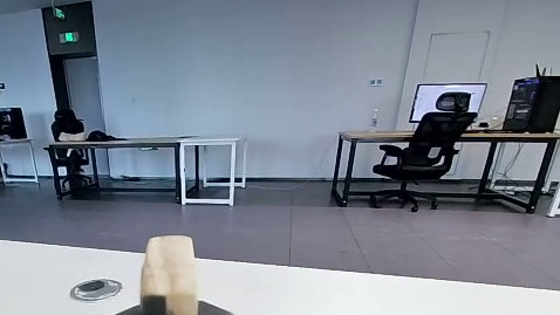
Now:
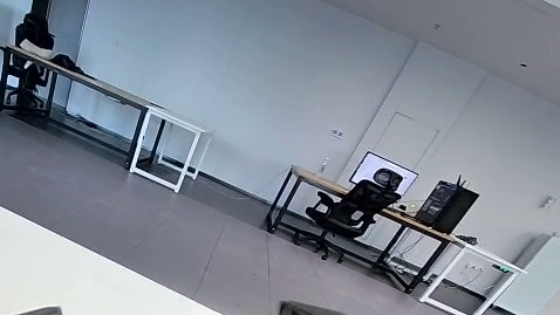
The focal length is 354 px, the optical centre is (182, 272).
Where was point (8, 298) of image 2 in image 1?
hidden
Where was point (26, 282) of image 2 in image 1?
hidden
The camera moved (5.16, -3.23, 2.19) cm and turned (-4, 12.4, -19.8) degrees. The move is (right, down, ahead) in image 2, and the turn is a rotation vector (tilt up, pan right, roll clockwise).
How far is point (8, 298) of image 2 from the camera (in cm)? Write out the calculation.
Match in image 1: hidden, so can't triangulate
Estimated depth ≈ 30.6 cm
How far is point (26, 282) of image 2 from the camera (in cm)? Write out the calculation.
Match in image 1: hidden, so can't triangulate
Estimated depth ≈ 33.0 cm
